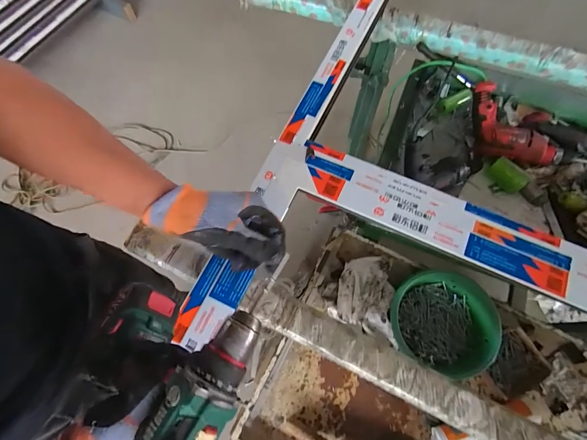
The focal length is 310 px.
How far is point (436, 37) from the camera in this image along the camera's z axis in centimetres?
75.3

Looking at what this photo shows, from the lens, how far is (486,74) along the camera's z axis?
2.620 ft

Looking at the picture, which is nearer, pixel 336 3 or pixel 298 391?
pixel 298 391

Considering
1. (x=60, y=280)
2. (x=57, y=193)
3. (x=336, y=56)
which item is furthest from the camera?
(x=57, y=193)

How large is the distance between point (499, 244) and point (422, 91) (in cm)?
54.6

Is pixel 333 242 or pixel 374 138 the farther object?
pixel 374 138

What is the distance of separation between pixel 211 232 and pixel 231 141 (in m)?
2.28

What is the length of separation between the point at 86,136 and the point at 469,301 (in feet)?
2.57

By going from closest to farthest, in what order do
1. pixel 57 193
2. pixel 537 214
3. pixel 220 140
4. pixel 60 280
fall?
pixel 60 280 < pixel 537 214 < pixel 57 193 < pixel 220 140

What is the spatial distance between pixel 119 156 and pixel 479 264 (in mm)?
523

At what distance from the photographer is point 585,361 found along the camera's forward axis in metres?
0.71

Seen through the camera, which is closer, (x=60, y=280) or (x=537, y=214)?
(x=60, y=280)

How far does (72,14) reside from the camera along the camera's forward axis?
194.8cm

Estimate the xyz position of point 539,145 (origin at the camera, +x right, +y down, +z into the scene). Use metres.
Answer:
(0.590, -0.179, 0.737)

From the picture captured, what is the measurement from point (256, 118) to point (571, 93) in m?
2.01

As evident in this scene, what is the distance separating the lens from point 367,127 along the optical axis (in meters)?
1.09

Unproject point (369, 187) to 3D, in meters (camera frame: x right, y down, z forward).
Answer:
(0.134, -0.058, 0.538)

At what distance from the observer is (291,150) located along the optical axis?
0.56m

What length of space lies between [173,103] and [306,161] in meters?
2.19

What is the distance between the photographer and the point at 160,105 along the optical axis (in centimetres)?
233.9

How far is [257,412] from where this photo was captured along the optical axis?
26.90 inches

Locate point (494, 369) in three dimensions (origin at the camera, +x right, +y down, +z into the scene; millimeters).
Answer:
(451, 336, 689)

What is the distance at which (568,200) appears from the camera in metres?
0.72
